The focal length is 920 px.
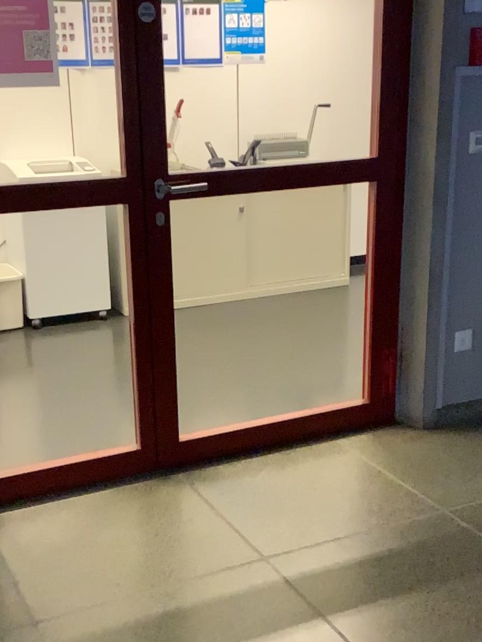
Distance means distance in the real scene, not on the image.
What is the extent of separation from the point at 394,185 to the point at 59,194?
132cm

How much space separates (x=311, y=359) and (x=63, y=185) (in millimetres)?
2068

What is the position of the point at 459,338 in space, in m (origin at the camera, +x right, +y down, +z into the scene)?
(0.90, 0.07, 3.82)

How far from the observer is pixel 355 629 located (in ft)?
8.07

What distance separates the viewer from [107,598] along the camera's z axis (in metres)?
2.61

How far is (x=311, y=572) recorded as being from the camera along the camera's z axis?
2.74 m

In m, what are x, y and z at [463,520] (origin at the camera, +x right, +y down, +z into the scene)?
(0.74, 0.66, 3.04)

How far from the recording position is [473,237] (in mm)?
3737

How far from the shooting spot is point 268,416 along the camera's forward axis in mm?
3640

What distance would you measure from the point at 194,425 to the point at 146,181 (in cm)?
111

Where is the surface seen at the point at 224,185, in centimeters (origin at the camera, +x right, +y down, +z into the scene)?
(-6, -48, 331)

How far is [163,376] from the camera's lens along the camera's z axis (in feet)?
11.0

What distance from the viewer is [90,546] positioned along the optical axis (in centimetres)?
289

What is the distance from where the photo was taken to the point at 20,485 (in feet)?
10.5

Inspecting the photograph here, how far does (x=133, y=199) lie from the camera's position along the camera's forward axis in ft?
10.3
